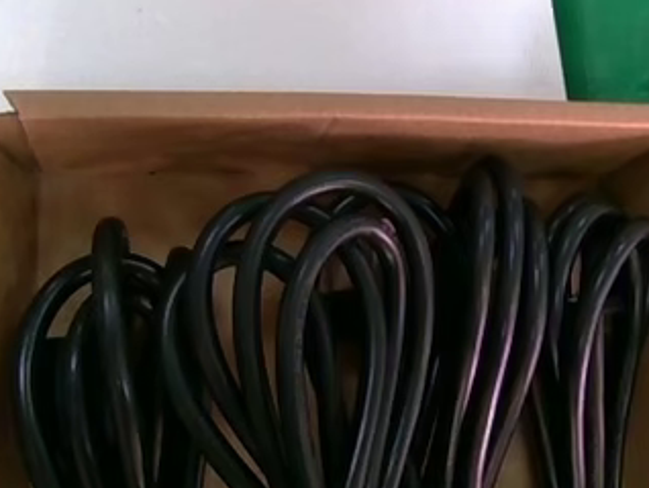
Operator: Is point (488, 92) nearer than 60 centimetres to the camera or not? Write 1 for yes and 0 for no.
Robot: 1
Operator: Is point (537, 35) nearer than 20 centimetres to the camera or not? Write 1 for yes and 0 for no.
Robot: 0
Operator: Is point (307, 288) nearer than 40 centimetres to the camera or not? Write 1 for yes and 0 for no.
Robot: 1
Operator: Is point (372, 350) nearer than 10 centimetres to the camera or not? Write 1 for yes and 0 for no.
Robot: 0
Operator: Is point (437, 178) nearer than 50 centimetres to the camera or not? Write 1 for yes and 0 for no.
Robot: 1
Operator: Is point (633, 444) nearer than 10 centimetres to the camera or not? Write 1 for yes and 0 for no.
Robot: 0
